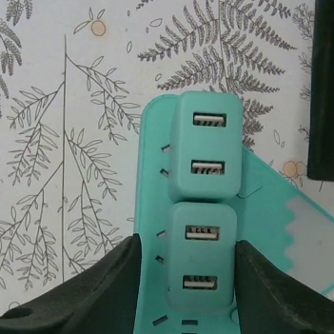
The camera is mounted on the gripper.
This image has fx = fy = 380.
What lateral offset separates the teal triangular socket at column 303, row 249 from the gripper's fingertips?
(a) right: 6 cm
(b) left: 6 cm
(a) right: 6 cm
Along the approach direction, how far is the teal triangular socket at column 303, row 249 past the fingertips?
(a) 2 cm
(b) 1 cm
(a) 2 cm
